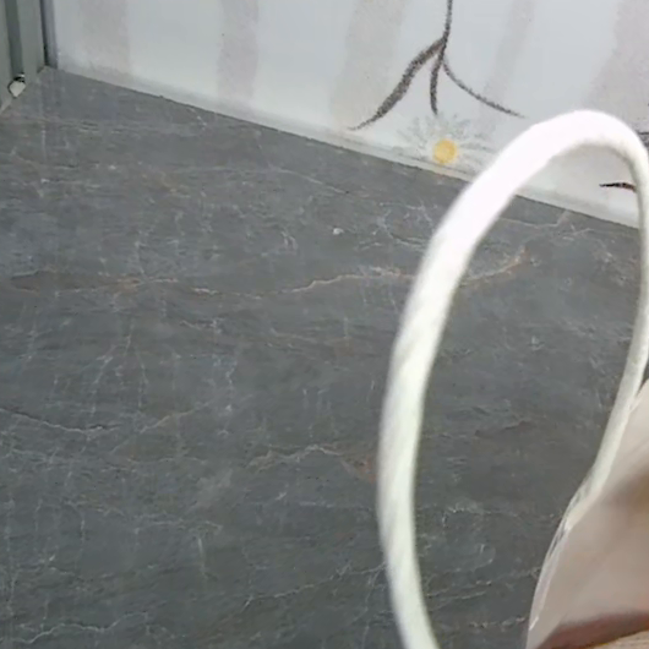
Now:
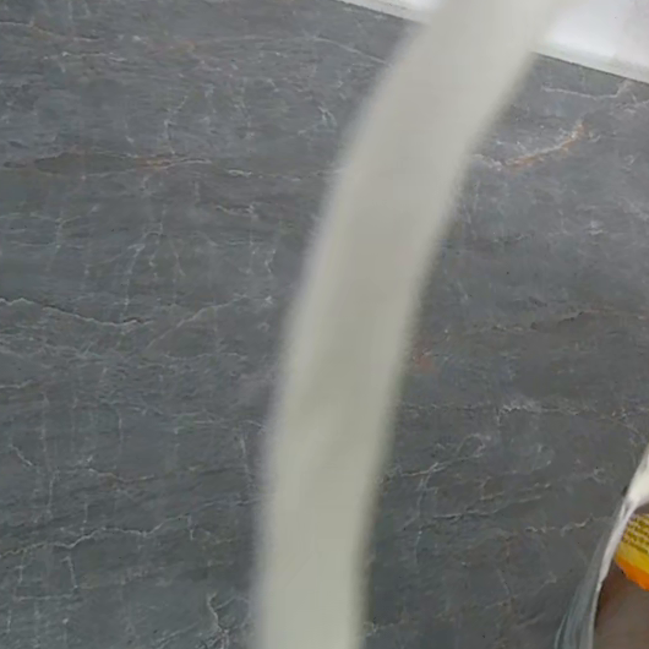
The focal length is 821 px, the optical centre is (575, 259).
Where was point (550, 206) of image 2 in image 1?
[494, 324]
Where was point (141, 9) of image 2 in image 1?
[117, 140]
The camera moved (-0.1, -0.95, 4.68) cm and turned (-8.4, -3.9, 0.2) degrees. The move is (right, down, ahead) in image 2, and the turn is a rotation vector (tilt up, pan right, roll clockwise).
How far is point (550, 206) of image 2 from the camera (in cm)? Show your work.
Same point in image 1: (494, 324)
Lens distortion: small
With the camera's turn undone = (494, 324) rotated by (8.4, 3.9, -0.2) degrees = (550, 204)
Disparity in y = 204 − 206 = -2 px, too small to triangulate
Estimated depth ≈ 51.3 cm
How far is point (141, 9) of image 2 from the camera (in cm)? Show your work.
Same point in image 1: (117, 140)
Lens distortion: small, but non-square pixels can throw off triangulation
Estimated depth ≈ 52.0 cm
